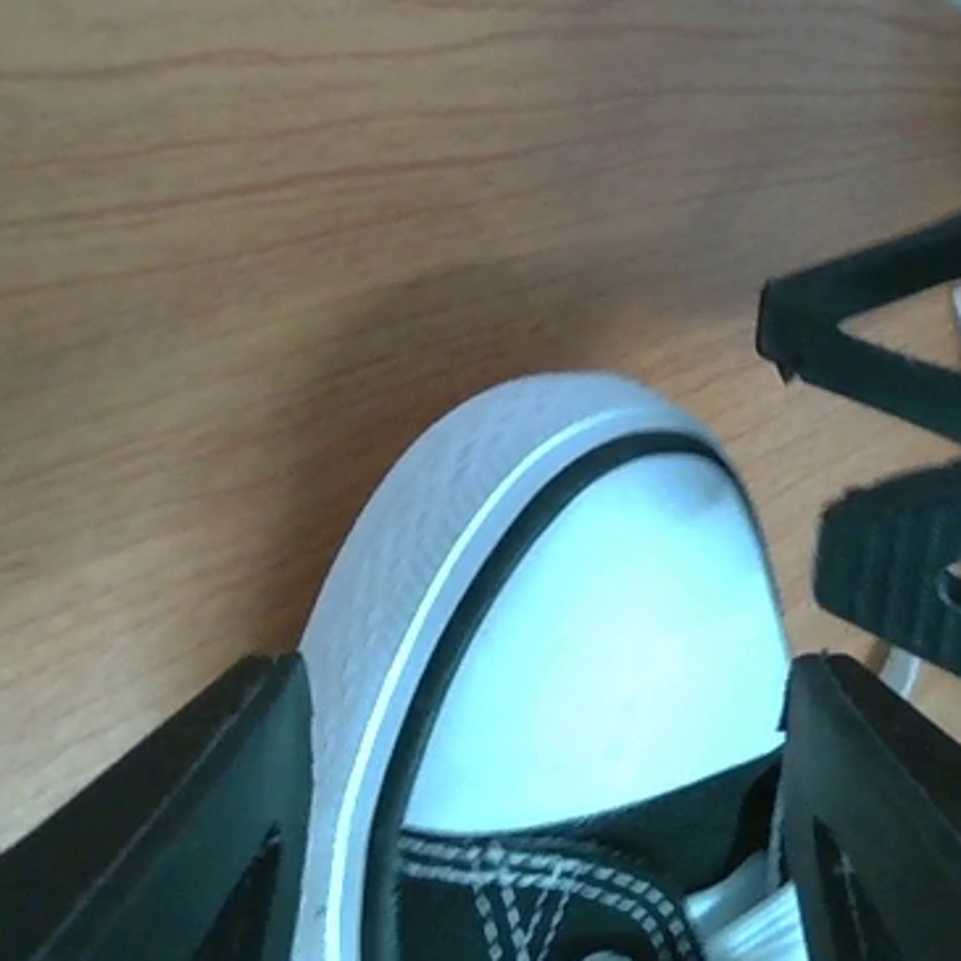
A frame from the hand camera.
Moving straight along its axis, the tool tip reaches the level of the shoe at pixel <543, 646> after 31 mm.
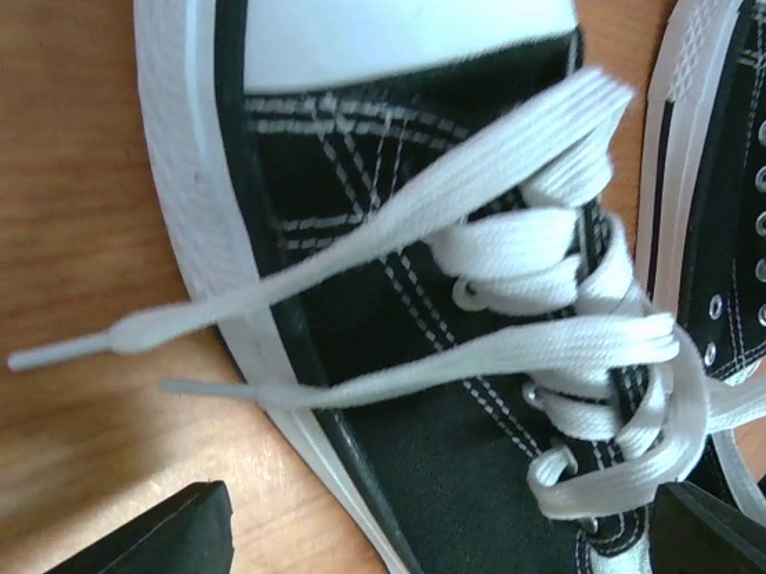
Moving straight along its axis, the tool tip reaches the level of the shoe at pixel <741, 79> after 131 mm.
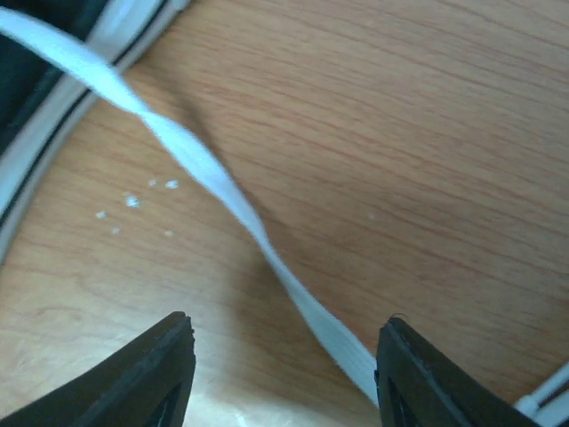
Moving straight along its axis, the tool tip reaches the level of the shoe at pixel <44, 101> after 38 mm.
